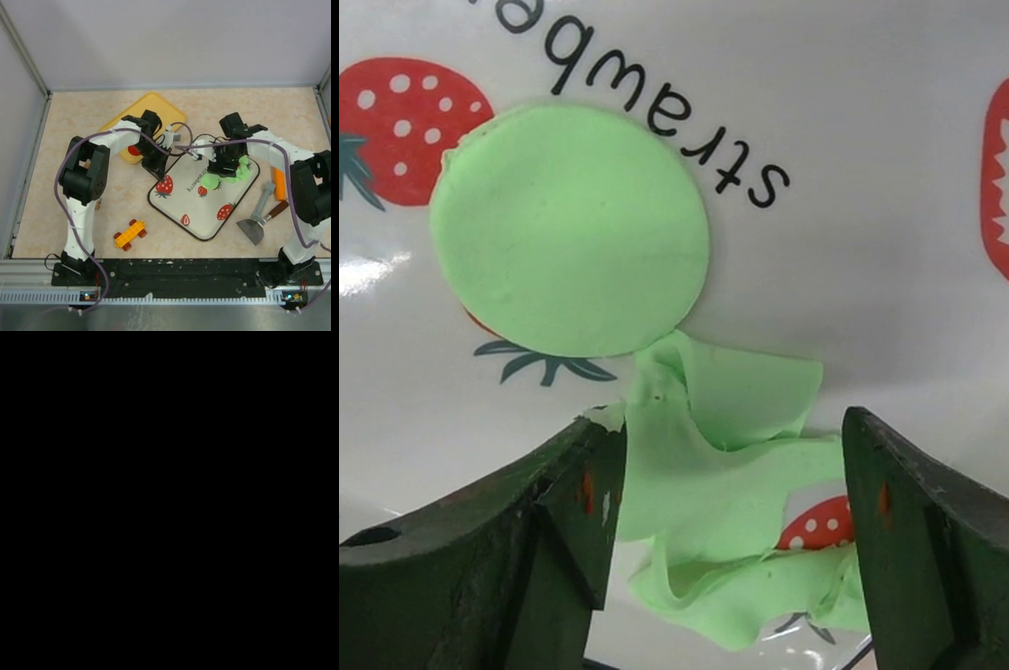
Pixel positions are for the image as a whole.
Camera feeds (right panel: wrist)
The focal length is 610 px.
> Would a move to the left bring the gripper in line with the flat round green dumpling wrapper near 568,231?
yep
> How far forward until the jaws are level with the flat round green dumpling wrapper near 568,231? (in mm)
approximately 31 mm
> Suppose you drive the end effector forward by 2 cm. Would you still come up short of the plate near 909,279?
yep
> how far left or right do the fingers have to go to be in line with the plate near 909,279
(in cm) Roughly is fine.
5 cm right
